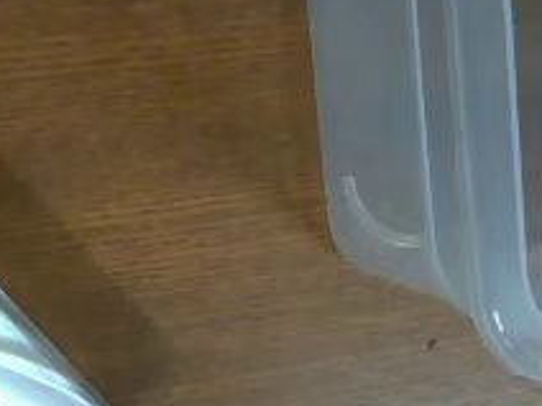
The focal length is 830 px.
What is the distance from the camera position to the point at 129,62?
0.231m

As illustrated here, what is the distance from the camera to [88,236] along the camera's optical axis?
229mm

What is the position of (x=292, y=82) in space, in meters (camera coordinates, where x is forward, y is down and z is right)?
(0.246, -0.033, 0.005)

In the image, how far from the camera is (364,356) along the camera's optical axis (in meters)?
0.255

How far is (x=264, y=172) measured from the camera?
244 millimetres

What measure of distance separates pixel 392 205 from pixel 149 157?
73mm

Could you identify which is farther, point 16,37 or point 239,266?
point 239,266

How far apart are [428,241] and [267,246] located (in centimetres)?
6.5

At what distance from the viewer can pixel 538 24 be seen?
0.267 m

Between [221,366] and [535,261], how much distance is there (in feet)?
0.331

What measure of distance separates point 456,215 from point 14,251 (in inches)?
4.77

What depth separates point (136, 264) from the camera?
0.233 meters

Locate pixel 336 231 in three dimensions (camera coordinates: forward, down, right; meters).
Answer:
(0.251, 0.009, 0.018)

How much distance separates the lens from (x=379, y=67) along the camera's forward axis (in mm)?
253

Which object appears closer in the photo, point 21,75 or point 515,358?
point 515,358

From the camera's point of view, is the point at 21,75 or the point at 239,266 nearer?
the point at 21,75

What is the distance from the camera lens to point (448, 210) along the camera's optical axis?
0.163 metres

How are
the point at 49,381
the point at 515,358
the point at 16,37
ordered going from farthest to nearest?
the point at 16,37
the point at 49,381
the point at 515,358

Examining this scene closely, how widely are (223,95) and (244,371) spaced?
0.260ft

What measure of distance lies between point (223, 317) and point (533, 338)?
10.5 centimetres

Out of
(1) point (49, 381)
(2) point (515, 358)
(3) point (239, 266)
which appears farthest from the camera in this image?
(3) point (239, 266)

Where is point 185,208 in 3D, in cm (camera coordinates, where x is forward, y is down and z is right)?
(23.7, 0.1, -2.5)

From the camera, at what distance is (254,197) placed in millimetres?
243
